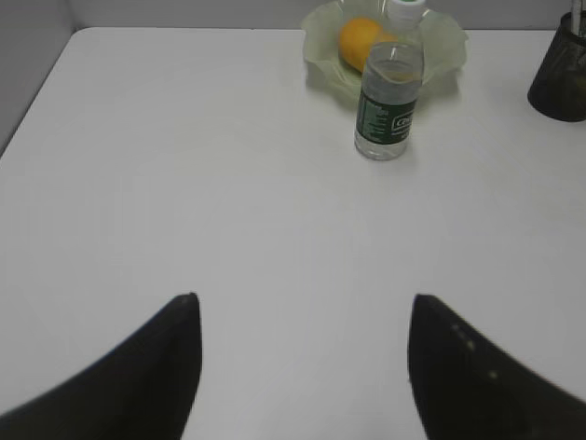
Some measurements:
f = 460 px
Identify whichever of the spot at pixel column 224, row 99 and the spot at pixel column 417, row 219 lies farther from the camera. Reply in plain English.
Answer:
Looks like the spot at pixel column 224, row 99.
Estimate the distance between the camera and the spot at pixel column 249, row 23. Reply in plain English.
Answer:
Somewhere near 681 mm.
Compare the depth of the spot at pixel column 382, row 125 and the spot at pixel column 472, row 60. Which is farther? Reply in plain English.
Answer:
The spot at pixel column 472, row 60, it's more distant.
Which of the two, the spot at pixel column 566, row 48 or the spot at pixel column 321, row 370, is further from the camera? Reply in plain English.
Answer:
I'd go with the spot at pixel column 566, row 48.
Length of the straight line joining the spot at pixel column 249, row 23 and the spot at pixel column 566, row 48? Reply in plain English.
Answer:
~422 mm
